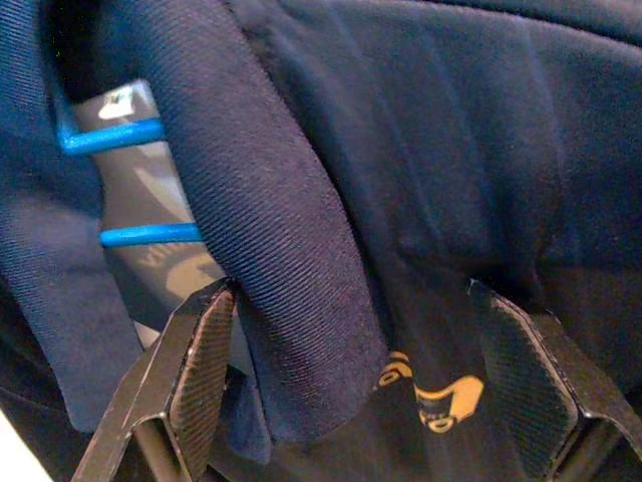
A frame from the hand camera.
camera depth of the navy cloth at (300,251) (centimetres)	9.6
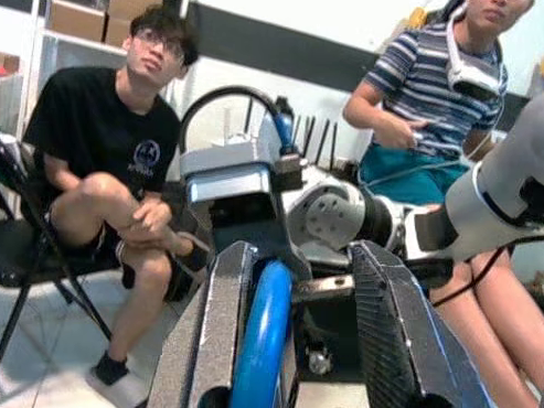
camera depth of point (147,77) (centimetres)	120.4
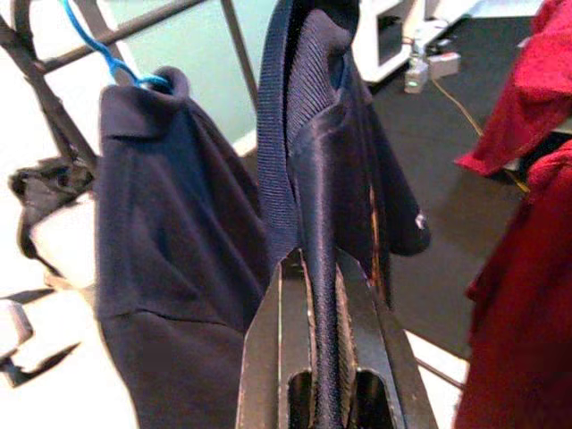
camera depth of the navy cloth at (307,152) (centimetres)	10.1
